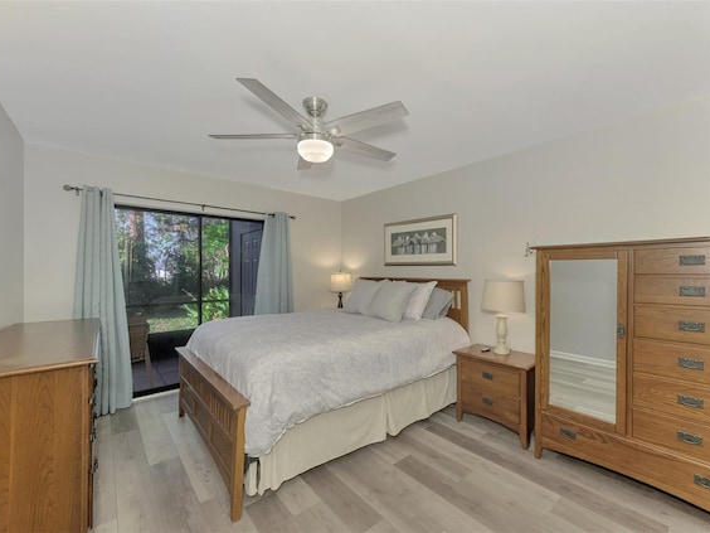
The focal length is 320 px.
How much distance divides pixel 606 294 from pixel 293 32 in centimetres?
237

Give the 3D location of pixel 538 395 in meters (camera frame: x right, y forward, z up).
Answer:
(1.34, 2.26, -0.94)

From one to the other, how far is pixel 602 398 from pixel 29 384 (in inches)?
122

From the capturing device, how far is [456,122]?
237 centimetres

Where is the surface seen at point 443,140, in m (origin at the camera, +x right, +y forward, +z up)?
(0.77, 2.70, 1.08)

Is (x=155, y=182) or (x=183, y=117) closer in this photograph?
(x=183, y=117)

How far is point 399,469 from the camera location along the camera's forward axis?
219cm

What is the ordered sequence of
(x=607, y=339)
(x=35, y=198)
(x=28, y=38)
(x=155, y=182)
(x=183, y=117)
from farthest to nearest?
1. (x=155, y=182)
2. (x=35, y=198)
3. (x=183, y=117)
4. (x=607, y=339)
5. (x=28, y=38)

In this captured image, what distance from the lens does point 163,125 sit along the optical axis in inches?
99.9

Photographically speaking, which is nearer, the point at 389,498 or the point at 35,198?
the point at 389,498

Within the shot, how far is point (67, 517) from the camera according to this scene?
1.57 m

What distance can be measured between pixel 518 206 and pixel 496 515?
2.38 metres

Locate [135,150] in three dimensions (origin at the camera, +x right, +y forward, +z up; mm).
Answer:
(-2035, 3089, 1079)

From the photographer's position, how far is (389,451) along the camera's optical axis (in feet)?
7.90

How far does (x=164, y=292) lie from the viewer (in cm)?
374

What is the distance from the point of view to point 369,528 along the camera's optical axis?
170 cm

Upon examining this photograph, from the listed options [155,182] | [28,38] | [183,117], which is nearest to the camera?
[28,38]

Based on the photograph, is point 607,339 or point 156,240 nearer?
point 607,339

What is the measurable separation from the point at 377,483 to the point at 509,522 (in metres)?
0.78

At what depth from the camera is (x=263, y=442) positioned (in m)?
1.81

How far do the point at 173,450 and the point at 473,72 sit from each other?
10.8 ft

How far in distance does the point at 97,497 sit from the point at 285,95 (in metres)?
2.69

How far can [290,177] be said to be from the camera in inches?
152
